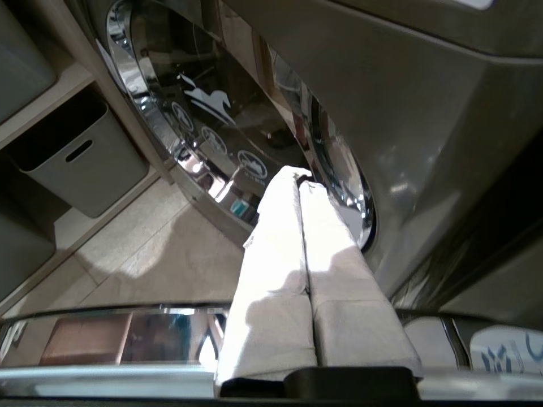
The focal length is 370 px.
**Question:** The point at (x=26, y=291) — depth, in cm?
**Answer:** 133.7 centimetres

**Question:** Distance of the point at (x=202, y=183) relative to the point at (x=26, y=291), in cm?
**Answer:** 93.4 centimetres

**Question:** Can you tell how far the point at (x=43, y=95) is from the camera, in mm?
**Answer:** 1126 millimetres

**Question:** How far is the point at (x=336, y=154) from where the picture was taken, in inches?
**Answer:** 17.1 inches

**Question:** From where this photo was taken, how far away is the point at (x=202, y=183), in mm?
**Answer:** 895 millimetres

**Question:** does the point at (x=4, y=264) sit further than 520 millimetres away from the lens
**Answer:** yes

